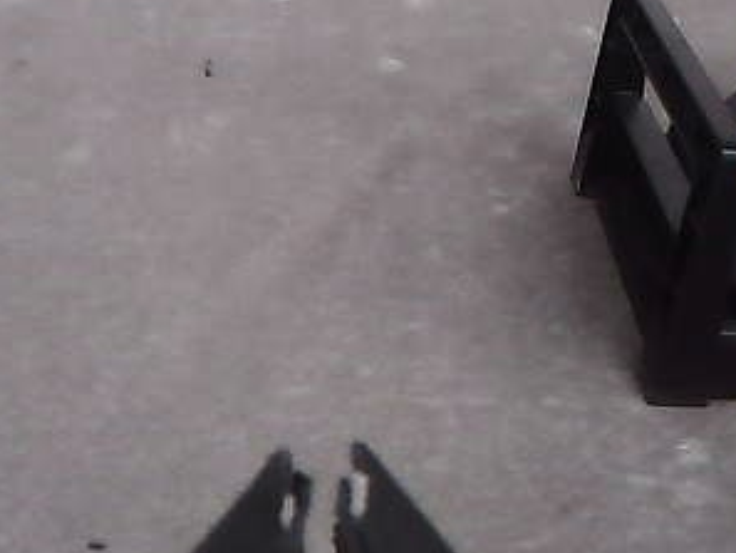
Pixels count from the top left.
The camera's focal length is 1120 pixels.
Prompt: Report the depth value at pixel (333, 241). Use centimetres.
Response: roughly 36.5 cm

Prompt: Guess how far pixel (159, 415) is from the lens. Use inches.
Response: roughly 11.5 in

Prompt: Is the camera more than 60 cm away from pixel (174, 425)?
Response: no

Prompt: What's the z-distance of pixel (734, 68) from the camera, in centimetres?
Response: roughly 50.1 cm

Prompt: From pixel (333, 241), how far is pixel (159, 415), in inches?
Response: roughly 3.8 in

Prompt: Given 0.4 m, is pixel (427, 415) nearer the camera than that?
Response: yes

